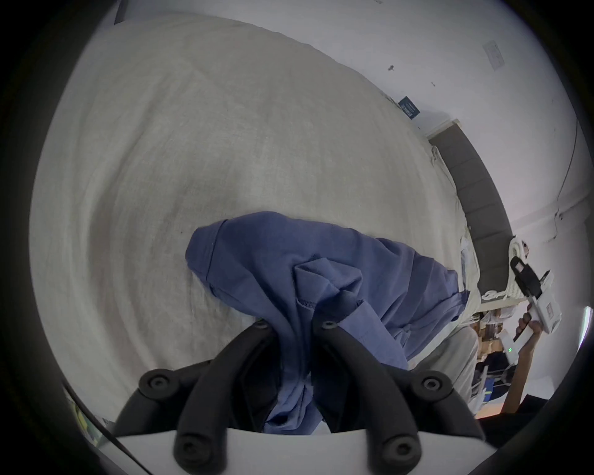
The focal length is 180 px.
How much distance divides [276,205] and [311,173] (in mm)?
62

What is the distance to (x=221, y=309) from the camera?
0.103m

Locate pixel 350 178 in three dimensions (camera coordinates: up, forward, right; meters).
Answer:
(0.077, 0.214, 0.069)

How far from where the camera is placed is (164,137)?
0.105 m

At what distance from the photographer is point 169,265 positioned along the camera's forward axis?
0.304ft

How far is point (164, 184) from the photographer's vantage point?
10.1 cm

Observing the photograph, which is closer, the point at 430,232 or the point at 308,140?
the point at 308,140

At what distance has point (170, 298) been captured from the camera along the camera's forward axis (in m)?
0.087

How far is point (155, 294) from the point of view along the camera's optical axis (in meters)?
0.083

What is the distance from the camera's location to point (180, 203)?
105 mm

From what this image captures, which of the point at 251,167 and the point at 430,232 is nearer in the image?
the point at 251,167

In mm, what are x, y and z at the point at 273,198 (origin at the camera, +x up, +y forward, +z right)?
(33, 145, -21)

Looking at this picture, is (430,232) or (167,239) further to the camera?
(430,232)

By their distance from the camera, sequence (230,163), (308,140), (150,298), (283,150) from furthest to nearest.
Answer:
(308,140) → (283,150) → (230,163) → (150,298)

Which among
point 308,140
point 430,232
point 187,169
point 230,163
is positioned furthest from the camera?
point 430,232

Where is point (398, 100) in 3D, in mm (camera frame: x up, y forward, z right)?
(880, 762, 641)

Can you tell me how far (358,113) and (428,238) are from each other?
0.325m

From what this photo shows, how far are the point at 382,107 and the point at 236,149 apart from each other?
2.196 ft

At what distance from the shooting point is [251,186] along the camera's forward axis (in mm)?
138

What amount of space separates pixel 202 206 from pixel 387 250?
0.174 meters

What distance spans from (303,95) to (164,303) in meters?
0.316

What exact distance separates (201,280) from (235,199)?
6.5 cm

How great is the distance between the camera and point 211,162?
0.407 feet
